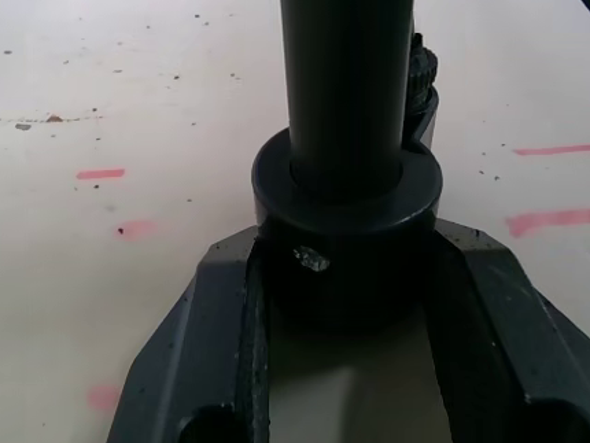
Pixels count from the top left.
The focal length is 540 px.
[request] How far back from the lens is the spot at pixel [570, 214] in mm?
[reply] 112 mm
[request] For this image, determine the depth of the spot at pixel [139, 120]. (in mm)
[reply] 132 mm
[request] the depth at the spot at pixel [294, 125] in mm?
[reply] 76 mm
